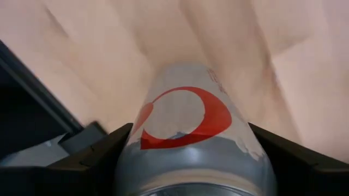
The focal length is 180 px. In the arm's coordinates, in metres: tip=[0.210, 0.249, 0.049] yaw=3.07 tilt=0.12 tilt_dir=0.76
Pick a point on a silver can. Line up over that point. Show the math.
Silver can: pixel (191, 147)
Spot straight below the gripper: (189, 91)
Gap right in the image ≈ -0.001 m
Gap up in the image ≈ 0.026 m, after correcting for the viewing angle (in raw pixels, the point is below the landing spot)
Image right, in the arm's axes = (cos(yaw), sin(yaw)) = (cos(3.07), sin(3.07)) = (-0.997, 0.072)
Image up, in the arm's axes = (-sin(yaw), cos(yaw)) = (-0.072, -0.997)
Move = gap right × image right + gap up × image up = -0.001 × (-0.997, 0.072) + 0.026 × (-0.072, -0.997) = (-0.001, -0.026) m
Target = tip + move = (0.210, 0.249) + (-0.001, -0.026) = (0.209, 0.223) m
Length of the move = √((-0.001)² + (-0.026)²) = 0.026 m
Lined up already (within 0.02 m)? 0.026 ≥ 0.02, so no
